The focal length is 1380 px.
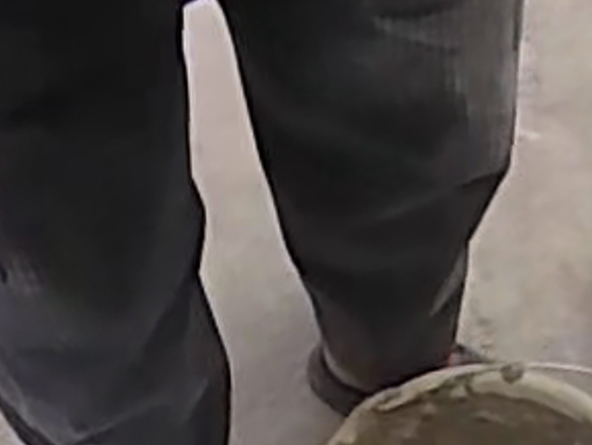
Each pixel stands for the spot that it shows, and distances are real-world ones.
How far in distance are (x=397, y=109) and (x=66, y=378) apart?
8.79 inches

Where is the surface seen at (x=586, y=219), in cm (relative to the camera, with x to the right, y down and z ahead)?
(28.0, -0.3, 131.7)

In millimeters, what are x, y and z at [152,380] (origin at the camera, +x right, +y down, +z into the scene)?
(-82, 91, 798)

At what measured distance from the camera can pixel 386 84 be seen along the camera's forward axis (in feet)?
2.362

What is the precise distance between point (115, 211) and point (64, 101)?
105 millimetres

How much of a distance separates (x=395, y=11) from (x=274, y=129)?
0.210 m

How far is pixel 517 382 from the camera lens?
3.313 ft

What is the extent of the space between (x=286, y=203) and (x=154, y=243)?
245mm

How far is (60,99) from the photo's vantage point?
0.577 meters

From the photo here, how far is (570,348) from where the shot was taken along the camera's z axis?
1.233 meters

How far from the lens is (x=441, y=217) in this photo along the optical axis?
2.778 feet

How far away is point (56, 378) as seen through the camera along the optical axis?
73.0cm

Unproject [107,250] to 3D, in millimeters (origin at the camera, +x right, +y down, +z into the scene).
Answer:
(-92, 13, 677)

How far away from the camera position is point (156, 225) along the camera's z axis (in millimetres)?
711

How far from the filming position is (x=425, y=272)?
90.4 cm

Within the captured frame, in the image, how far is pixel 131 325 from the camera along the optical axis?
707mm
